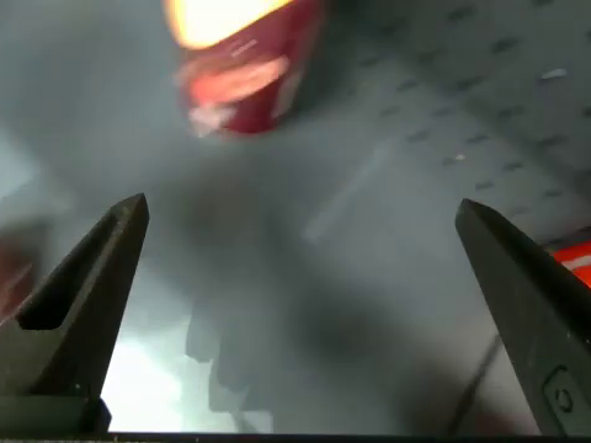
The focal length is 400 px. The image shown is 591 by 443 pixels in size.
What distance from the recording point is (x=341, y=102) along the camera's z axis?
0.935 feet

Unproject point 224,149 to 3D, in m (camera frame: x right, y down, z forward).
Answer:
(-0.046, -0.047, 0.258)

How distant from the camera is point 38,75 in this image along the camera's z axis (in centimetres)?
25.1

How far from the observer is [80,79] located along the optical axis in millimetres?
257

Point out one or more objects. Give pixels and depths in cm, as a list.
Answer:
- can (241,68): 20.5 cm

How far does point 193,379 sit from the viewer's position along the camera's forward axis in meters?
0.203

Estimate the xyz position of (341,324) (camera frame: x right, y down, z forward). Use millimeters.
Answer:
(26, 58, 231)

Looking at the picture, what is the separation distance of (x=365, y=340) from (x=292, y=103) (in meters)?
0.164

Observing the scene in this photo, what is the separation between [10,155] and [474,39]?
0.264 meters

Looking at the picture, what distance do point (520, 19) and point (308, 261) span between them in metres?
0.160

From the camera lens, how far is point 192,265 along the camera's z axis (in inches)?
8.87

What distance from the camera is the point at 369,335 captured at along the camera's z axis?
232mm

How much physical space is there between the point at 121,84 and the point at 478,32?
0.703 feet

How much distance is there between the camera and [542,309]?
86 millimetres

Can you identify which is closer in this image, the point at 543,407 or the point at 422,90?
the point at 543,407

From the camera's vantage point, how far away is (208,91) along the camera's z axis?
8.81 inches
